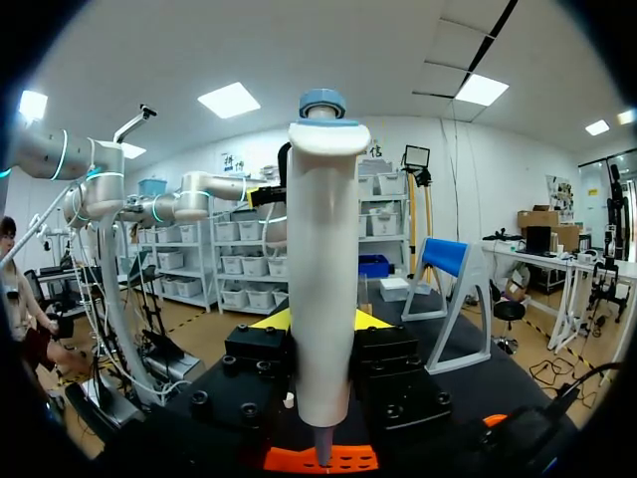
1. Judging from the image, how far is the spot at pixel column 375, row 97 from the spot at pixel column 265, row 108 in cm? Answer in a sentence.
The spot at pixel column 375, row 97 and the spot at pixel column 265, row 108 are 141 centimetres apart.
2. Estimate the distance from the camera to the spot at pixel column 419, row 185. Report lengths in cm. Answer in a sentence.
In this image, the depth of the spot at pixel column 419, row 185 is roughly 223 centimetres.
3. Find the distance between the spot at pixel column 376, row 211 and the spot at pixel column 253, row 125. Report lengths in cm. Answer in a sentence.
The real-world distance between the spot at pixel column 376, row 211 and the spot at pixel column 253, row 125 is approximately 220 centimetres.
